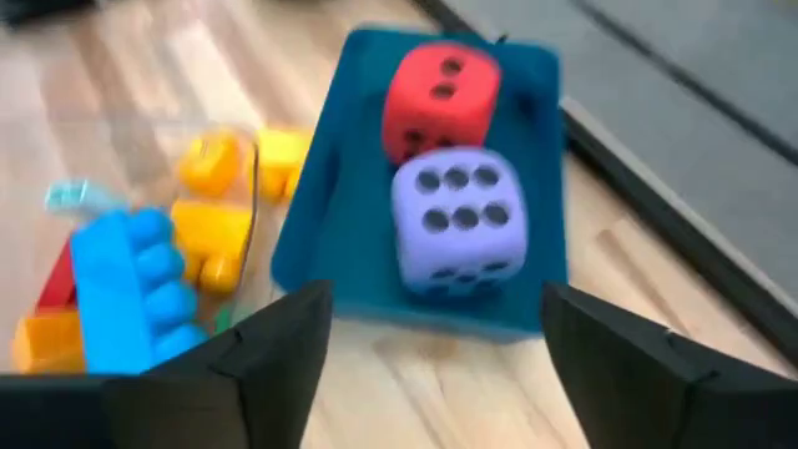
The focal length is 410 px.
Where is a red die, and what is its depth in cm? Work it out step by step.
Location: (447, 79)
Edges: (388, 94), (490, 119)
Size in pixels = sqrt((490 - 388)^2 + (119 - 94)^2) = 105 px
True size ≈ 7.9 cm
Depth = focal length * true size / size in pixels = 410 * 7.9 / 105 = 30.8 cm
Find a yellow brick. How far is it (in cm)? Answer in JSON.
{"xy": [212, 225], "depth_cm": 30.2}
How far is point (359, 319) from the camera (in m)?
0.305
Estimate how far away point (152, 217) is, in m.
0.276
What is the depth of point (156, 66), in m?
0.437
